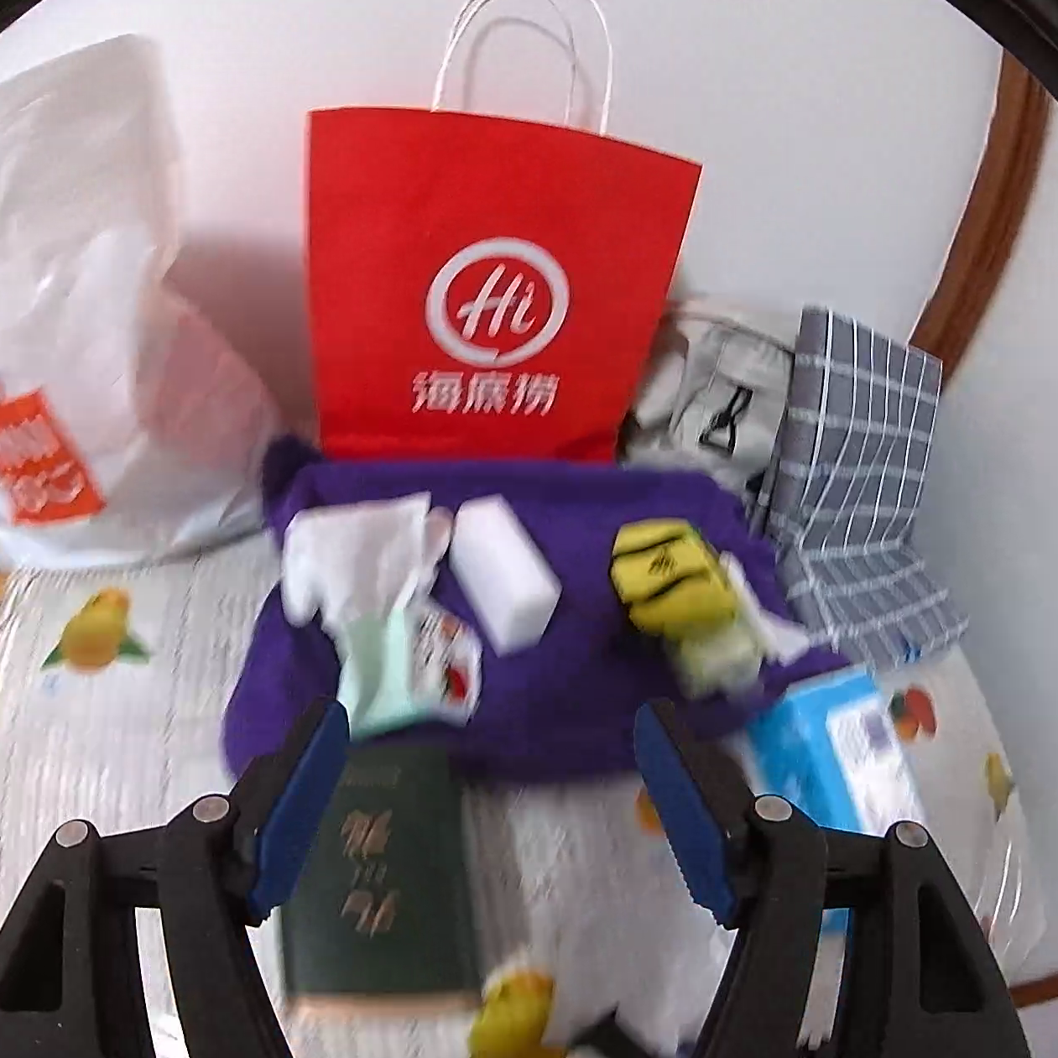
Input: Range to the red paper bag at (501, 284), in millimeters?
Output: 270 millimeters
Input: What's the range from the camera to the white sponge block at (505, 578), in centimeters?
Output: 28.6 centimeters
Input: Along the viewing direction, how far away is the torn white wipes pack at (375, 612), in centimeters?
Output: 26.0 centimeters
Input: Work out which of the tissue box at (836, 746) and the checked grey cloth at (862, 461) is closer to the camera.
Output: the tissue box
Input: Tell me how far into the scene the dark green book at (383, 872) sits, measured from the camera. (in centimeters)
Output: 17.4 centimeters
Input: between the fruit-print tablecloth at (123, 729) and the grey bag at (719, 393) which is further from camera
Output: the grey bag
